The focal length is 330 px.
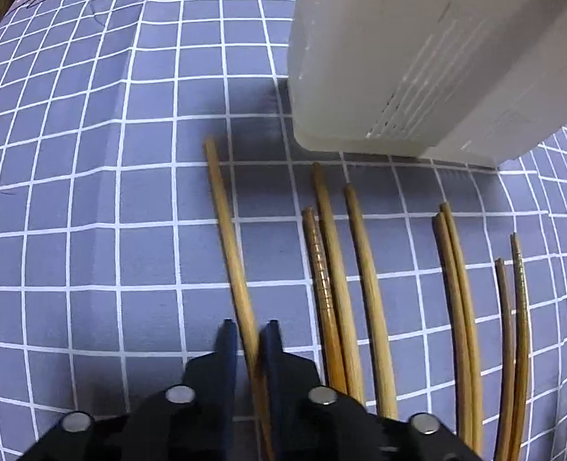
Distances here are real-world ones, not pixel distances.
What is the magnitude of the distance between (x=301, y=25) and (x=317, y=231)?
8.5 cm

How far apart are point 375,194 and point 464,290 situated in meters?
0.064

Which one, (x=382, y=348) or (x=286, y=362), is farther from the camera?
(x=382, y=348)

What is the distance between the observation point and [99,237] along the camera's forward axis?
13.0cm

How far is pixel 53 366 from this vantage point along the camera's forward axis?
11.0cm

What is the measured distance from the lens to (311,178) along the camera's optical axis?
0.151m

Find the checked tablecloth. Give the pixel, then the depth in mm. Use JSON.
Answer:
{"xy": [63, 219], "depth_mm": 129}

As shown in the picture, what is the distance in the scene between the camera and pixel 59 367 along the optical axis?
110mm

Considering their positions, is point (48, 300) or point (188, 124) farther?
point (188, 124)

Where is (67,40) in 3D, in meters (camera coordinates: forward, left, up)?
(0.163, 0.141, 0.132)

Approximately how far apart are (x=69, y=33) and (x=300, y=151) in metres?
0.183

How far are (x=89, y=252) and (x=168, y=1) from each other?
178 millimetres

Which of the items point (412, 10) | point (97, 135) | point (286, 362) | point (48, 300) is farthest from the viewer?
point (97, 135)

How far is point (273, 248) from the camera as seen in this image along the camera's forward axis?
13.9 cm

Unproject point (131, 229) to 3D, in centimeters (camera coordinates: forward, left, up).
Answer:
(13.3, 6.5, 0.1)

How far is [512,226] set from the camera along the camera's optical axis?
0.163m

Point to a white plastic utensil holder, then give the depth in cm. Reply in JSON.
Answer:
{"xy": [440, 31], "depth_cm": 7.8}

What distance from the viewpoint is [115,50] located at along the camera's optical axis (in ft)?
0.532

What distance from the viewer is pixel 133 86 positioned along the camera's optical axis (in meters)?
0.155
